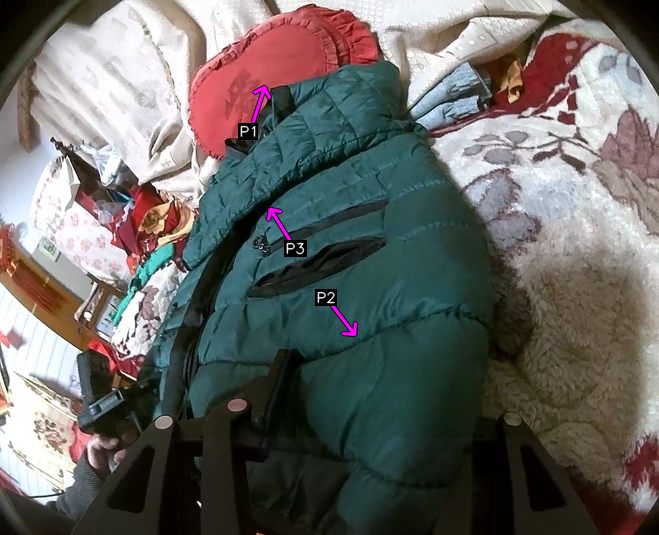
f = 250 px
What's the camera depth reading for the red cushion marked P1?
Looking through the camera, the red cushion marked P1 is about 327 mm away.
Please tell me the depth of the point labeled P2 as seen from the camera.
The distance between the lens and the point labeled P2 is 107 mm.
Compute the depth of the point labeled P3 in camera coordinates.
The depth at the point labeled P3 is 278 mm.
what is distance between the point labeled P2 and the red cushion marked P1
Going straight from the point labeled P2 to the red cushion marked P1 covers 454 mm.
